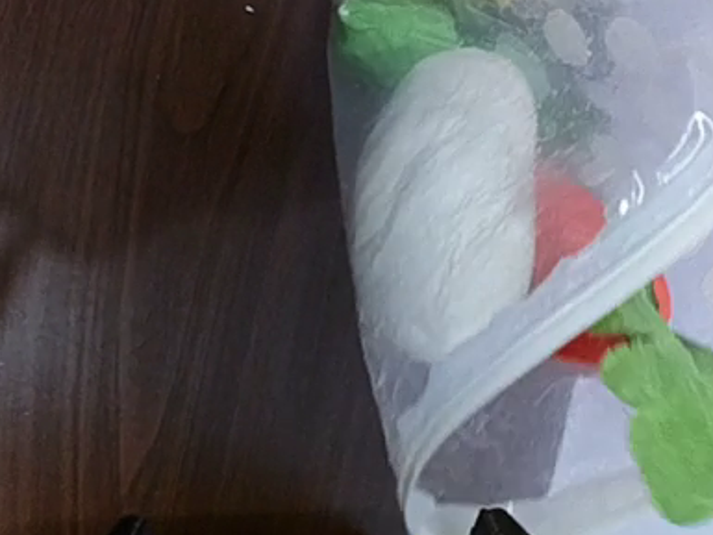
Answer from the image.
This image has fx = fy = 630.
How far off is point [202, 228] from whoever took this picture?
Options: 17.2 cm | 30.0 cm
30.0 cm
How far off is point [217, 437] from whoever took this picture?
Options: 18.0 cm | 31.8 cm
31.8 cm
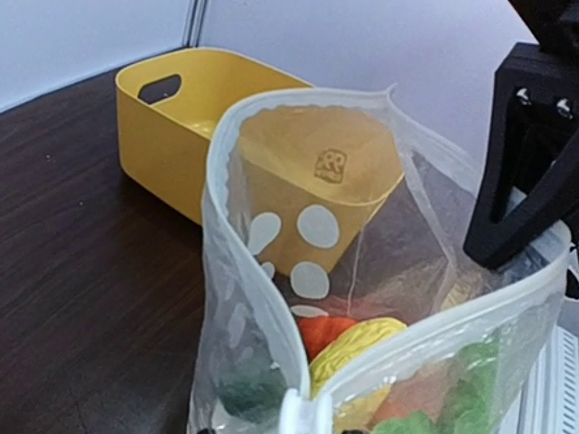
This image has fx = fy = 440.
How far off is point [84, 391] from whoever took this picture?
Options: 28.8 cm | 14.3 cm | 57.9 cm | 116.5 cm
28.8 cm
How far off is point [126, 272] from whoever took this picture?
Options: 132.9 cm | 38.6 cm | 71.6 cm | 20.8 cm
38.6 cm
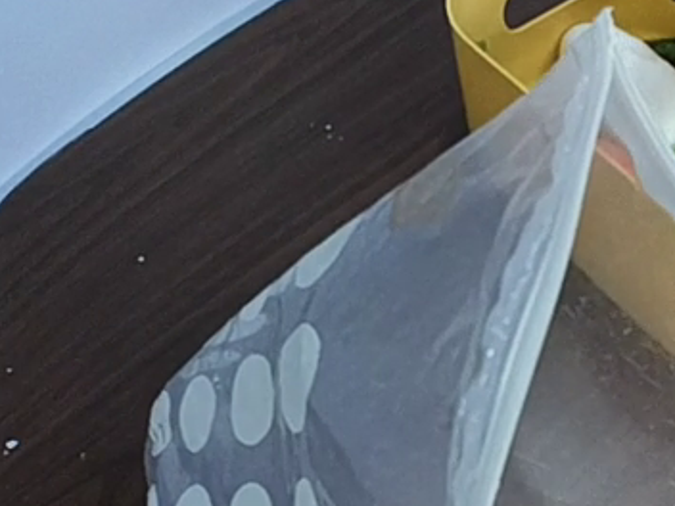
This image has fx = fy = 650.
How far off is point [83, 273] from whoever took this picture?
Options: 39.4 cm | 19.5 cm
39.4 cm
How far off is point [91, 29] from whoever took this picture?
Options: 89.6 cm | 44.0 cm
44.0 cm
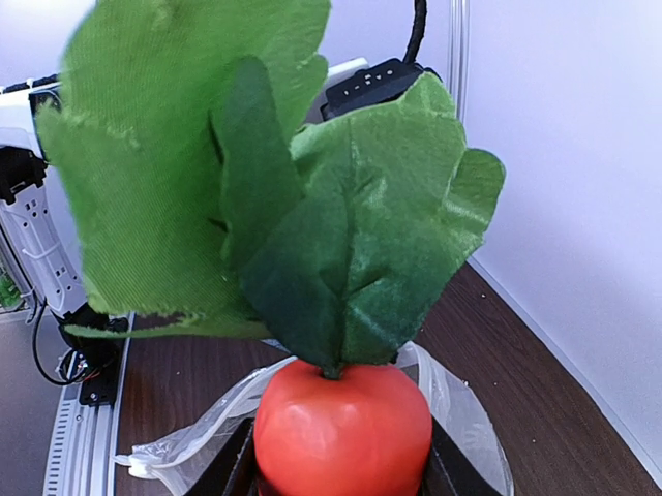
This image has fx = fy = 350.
How far off is point [33, 210] from whoever took this picture?
Options: 32.9 cm | 46.8 cm | 66.6 cm | 23.1 cm
32.9 cm
How far off is point [301, 220] from whoever took this picture?
Options: 2.2 cm | 6.4 cm | 4.5 cm | 3.1 cm
6.4 cm
